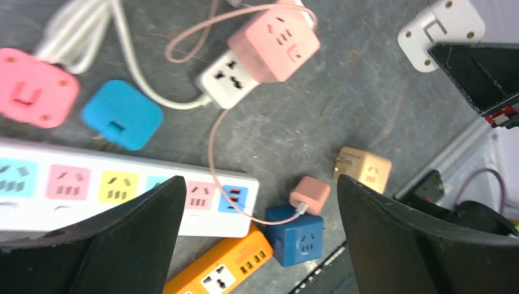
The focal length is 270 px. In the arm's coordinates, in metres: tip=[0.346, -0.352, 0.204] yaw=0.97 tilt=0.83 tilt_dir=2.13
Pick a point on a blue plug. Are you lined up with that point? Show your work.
Blue plug: pixel (119, 113)
Going straight down, the gripper lands at: (197, 143)
Gap right in the image ≈ -0.081 m
Gap up in the image ≈ 0.038 m
Image right, in the arm's axes = (cos(yaw), sin(yaw)) = (cos(0.97), sin(0.97)) = (0.565, 0.825)
Image up, in the arm's axes = (-sin(yaw), cos(yaw)) = (-0.825, 0.565)
Move = gap right × image right + gap up × image up = -0.081 × (0.565, 0.825) + 0.038 × (-0.825, 0.565) = (-0.077, -0.045) m
New position = tip + move = (0.346, -0.352) + (-0.077, -0.045) = (0.269, -0.397) m
Distance to move = √((-0.077)² + (-0.045)²) = 0.089 m
Lined up (within 0.02 m)? 0.089 ≥ 0.02, so no
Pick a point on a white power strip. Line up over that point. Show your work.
White power strip: pixel (63, 183)
Going straight down, the gripper lands at: (197, 143)
Gap right in the image ≈ -0.132 m
Gap up in the image ≈ -0.027 m
Image right, in the arm's axes = (cos(yaw), sin(yaw)) = (cos(0.97), sin(0.97)) = (0.565, 0.825)
Image up, in the arm's axes = (-sin(yaw), cos(yaw)) = (-0.825, 0.565)
Move = gap right × image right + gap up × image up = -0.132 × (0.565, 0.825) + (-0.027) × (-0.825, 0.565) = (-0.052, -0.124) m
New position = tip + move = (0.346, -0.352) + (-0.052, -0.124) = (0.294, -0.476) m
Distance to move = √((-0.052)² + (-0.124)²) = 0.134 m
Lined up to begin with (within 0.02 m)? 0.134 ≥ 0.02, so no
